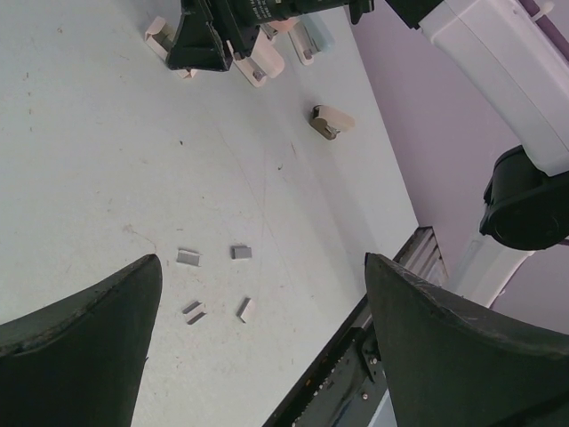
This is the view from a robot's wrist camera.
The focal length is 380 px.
(1) Need to know the nearer one: pixel (320, 276) or pixel (36, 337).
Solution: I'd say pixel (36, 337).
(2) Is pixel (57, 370) less than 20 cm out from the lens? Return a boolean.
Solution: True
(3) depth from camera for pixel (301, 106)
Use cm.
Solution: It's about 59.1 cm away.
(4) What's the depth to pixel (148, 192) (cm)?
Solution: About 37.2 cm.
(5) Depth of pixel (338, 269) from the viewer (cm)?
Solution: The depth is 59.1 cm.
(6) What's the distance to pixel (214, 218) from the camera position (cm)?
Solution: Close to 42.9 cm.
